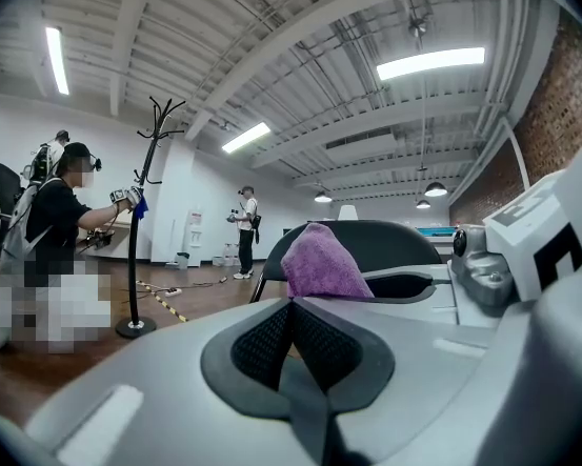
What's the distance from my viewpoint to the cloth at x=321, y=265 in feet? 0.4
Give me the depth of the surface at x=154, y=240. I need it in feet. 7.8
So how far away from us is the surface at x=225, y=299 in this picture in feet? 5.5
Order the surface at x=278, y=201 and the surface at x=410, y=289 by distance to the camera: which is closest? surface at x=410, y=289
Give the depth of the surface at x=203, y=290 relative to the camera. I need it in feet. 5.9
What is the depth value of the surface at x=402, y=275 in feet? 0.4
